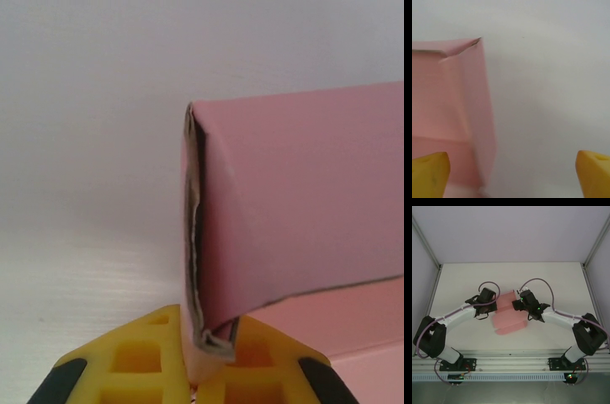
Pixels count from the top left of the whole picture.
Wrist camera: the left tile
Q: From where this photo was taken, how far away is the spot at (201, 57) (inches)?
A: Somewhere near 7.2 inches.
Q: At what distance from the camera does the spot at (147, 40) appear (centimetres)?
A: Somewhere near 17.4 centimetres.
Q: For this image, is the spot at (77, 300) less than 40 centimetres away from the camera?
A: Yes
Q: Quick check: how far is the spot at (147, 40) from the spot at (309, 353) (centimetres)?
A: About 16.6 centimetres.
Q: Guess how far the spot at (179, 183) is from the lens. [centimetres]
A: 17.4 centimetres from the camera.
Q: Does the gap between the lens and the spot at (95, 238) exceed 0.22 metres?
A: No
